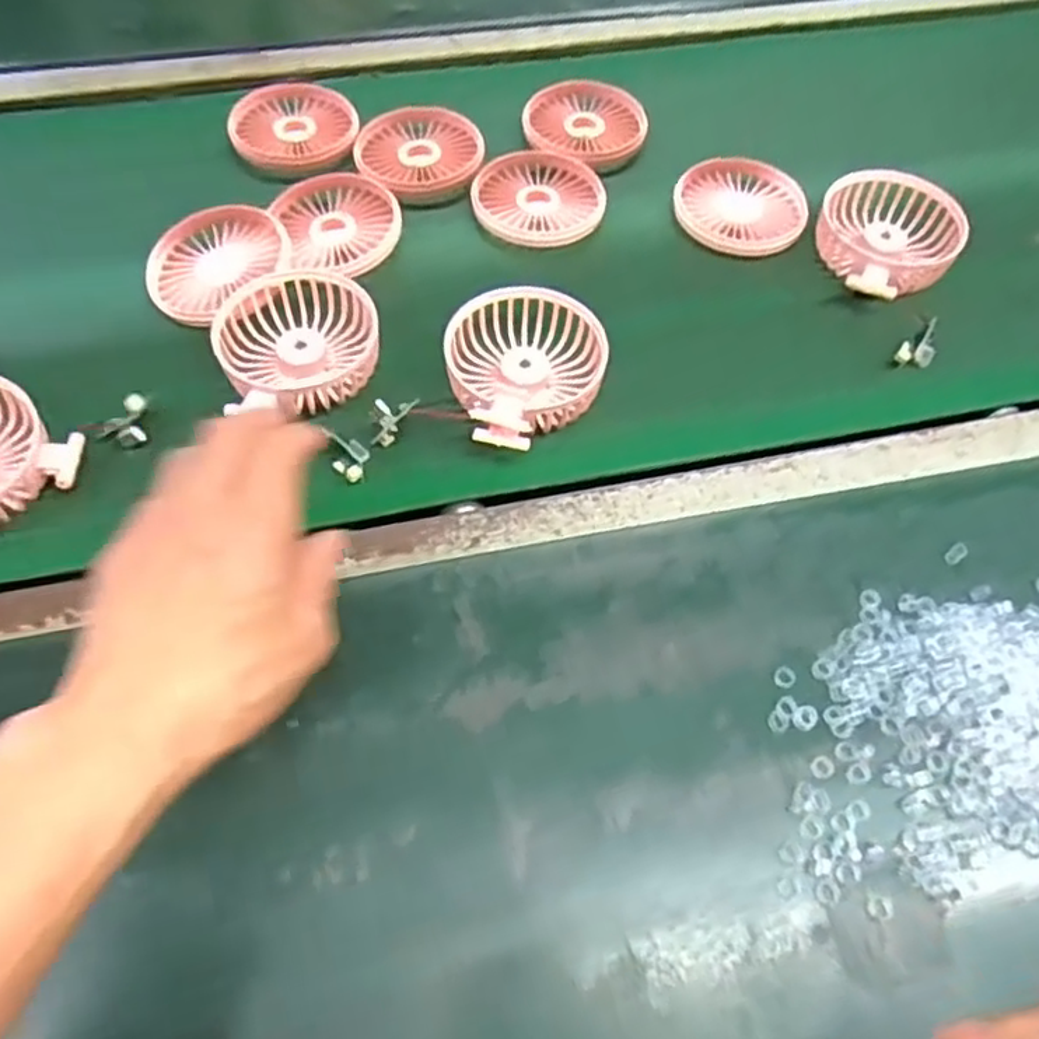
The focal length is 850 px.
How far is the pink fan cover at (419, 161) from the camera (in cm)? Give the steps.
Edge pixels: (352, 152), (486, 152)
Real size: about 9.2 cm
Size in the image = 486 - 352 = 134 px
Distance from the camera = focal length * real size / size in the image = 850 * 9.2 / 134 = 58.4 cm
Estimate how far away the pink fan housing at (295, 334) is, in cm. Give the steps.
Edge pixels: (210, 341), (380, 341)
Real size: about 9.6 cm
Size in the image = 380 - 210 = 170 px
Distance from the camera = focal length * real size / size in the image = 850 * 9.6 / 170 = 48.0 cm
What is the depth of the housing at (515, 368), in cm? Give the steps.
Edge pixels: (443, 358), (609, 358)
Real size: about 9.3 cm
Size in the image = 609 - 443 = 166 px
Distance from the camera = focal length * real size / size in the image = 850 * 9.3 / 166 = 47.6 cm
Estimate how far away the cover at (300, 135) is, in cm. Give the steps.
Edge pixels: (226, 129), (359, 129)
Real size: about 9.4 cm
Size in the image = 359 - 226 = 133 px
Distance from the camera = focal length * real size / size in the image = 850 * 9.4 / 133 = 60.1 cm
